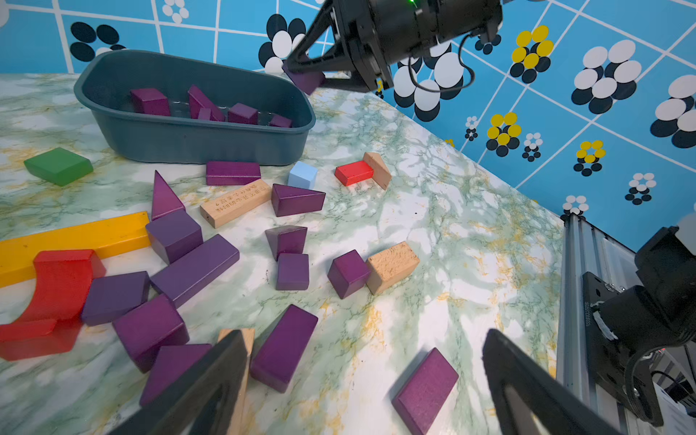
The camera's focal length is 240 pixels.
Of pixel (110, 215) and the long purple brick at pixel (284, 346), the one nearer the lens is the long purple brick at pixel (284, 346).
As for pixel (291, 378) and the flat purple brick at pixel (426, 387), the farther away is the flat purple brick at pixel (426, 387).
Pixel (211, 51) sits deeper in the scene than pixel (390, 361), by 262 mm.
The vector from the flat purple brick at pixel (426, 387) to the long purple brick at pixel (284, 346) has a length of 121 mm.
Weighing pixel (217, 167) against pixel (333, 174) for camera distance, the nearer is pixel (217, 167).
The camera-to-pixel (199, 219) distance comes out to 259 mm.
